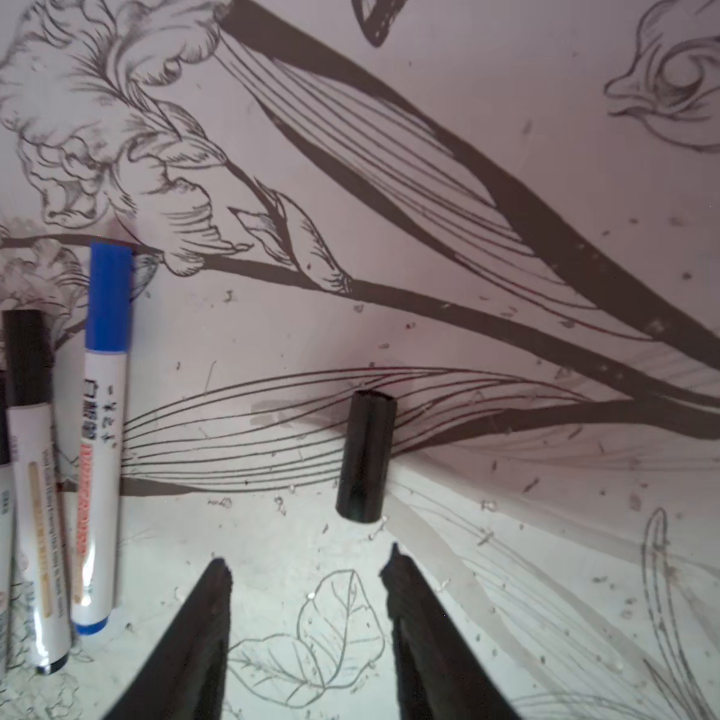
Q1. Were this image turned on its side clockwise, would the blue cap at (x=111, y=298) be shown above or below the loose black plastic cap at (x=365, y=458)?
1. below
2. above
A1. 2. above

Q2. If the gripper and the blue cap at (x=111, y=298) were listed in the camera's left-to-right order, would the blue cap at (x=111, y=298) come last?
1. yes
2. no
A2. 2. no

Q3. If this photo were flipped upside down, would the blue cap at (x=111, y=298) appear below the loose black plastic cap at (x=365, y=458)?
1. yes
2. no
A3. 1. yes

